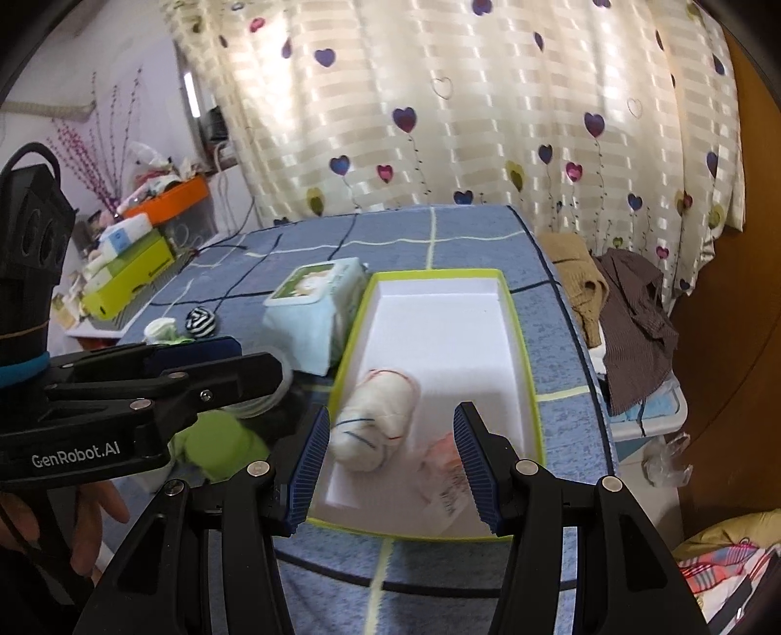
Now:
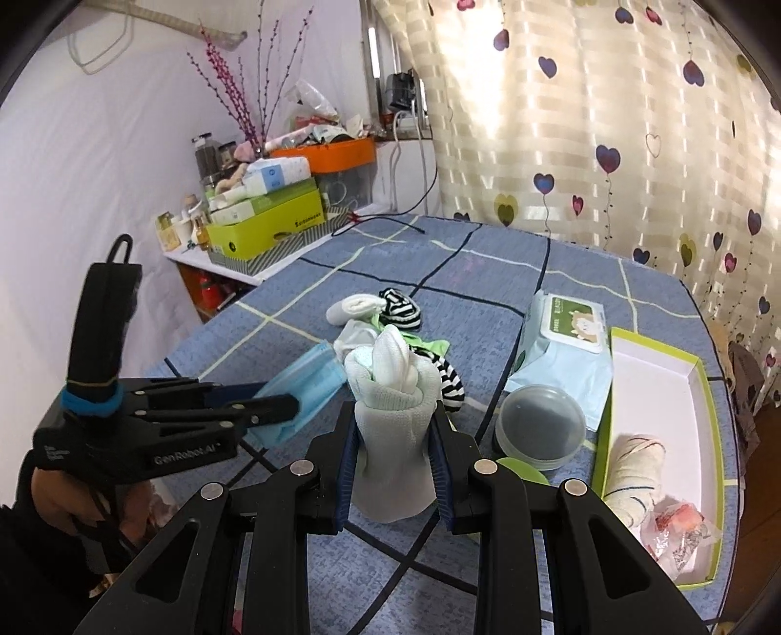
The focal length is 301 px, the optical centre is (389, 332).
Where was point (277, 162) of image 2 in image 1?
[121, 225]
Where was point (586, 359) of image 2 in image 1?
[303, 312]
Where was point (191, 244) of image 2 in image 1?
[81, 318]
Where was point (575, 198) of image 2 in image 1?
[380, 168]
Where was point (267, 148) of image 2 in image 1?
[119, 212]
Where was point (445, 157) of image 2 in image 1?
[252, 174]
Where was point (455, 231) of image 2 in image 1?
[270, 237]
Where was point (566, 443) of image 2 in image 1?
hidden
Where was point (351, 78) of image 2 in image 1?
[177, 125]
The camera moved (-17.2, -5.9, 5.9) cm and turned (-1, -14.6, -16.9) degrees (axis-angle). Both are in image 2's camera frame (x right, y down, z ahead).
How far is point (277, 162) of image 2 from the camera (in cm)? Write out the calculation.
In image 1: (121, 225)
Lens distortion: too large to triangulate
Depth by eye ≈ 57.0 cm
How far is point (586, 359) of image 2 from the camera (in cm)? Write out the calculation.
In image 1: (303, 312)
Lens distortion: too large to triangulate
Depth by eye ≈ 21.7 cm
